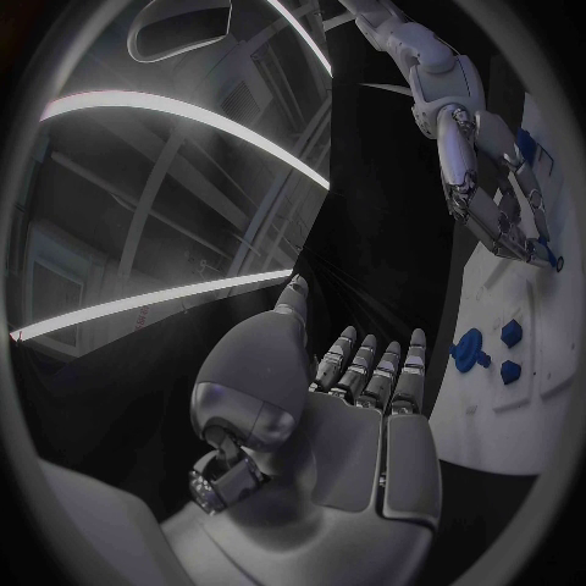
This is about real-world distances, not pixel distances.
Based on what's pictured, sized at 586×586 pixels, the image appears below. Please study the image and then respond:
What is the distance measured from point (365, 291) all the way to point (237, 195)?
1.97 m

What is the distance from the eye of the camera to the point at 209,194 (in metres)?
1.88

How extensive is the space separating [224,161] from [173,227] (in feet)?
3.17

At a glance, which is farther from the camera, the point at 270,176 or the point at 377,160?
the point at 270,176

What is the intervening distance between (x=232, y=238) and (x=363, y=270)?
1.96 meters

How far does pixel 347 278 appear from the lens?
135.5 centimetres

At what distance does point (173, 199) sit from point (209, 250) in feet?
2.65

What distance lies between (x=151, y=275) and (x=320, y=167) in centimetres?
288.9

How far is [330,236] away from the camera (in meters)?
1.49

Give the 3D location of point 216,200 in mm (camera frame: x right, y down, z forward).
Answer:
(-1075, -1027, 1980)

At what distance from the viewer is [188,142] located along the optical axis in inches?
54.46

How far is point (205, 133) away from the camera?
144.9 cm

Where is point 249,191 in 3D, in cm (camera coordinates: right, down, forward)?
(-66.1, -120.5, 217.7)

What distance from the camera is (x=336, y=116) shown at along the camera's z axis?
44.94 inches

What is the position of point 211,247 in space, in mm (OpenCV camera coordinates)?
(-1251, -565, 2260)

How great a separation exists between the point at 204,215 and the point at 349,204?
186.6cm

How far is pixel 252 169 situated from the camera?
2.04 metres

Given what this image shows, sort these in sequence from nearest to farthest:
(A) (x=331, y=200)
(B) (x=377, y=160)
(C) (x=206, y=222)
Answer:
(B) (x=377, y=160) → (A) (x=331, y=200) → (C) (x=206, y=222)

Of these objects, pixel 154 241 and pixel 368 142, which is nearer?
pixel 368 142

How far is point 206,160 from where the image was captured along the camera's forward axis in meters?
1.63

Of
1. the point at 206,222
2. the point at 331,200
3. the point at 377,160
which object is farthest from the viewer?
the point at 206,222

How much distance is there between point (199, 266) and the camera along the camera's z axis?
7.492 feet

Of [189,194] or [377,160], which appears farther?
[189,194]
